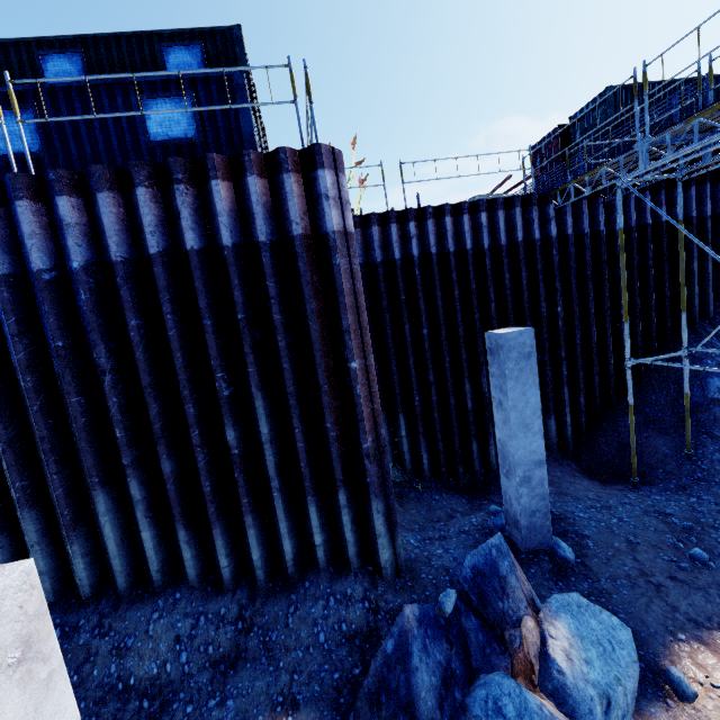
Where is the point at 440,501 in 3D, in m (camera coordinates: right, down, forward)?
(2.12, 3.72, 9.48)

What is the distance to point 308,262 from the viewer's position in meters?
5.36

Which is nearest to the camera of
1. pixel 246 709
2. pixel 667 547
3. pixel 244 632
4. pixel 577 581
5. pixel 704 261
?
pixel 246 709

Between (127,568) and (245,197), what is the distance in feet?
19.2

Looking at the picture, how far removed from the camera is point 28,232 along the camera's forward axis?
15.7 ft

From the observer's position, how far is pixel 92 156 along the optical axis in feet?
22.9

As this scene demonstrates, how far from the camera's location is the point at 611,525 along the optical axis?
7.48m

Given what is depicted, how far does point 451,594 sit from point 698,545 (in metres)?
5.65

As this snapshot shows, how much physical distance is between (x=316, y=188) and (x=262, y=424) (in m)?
3.61

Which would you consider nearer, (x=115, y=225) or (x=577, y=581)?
(x=115, y=225)

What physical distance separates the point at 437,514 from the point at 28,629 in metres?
8.64

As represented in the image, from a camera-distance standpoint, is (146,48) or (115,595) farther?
(146,48)

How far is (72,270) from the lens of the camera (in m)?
4.95

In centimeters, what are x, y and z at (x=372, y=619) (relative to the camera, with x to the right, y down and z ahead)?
(20, 402, 558)

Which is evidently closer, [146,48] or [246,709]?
[246,709]

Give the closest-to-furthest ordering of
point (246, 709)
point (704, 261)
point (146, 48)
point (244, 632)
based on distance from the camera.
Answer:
point (246, 709), point (244, 632), point (146, 48), point (704, 261)

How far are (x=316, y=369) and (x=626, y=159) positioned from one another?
8.62 meters

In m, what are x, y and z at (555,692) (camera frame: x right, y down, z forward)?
(2.09, 3.56, 3.85)

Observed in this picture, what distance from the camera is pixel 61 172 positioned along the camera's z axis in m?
4.78

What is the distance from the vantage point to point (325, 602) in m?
5.61

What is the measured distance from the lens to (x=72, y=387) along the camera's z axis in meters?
5.07

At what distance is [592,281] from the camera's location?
10.5 meters

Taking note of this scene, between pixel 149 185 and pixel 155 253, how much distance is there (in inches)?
36.8
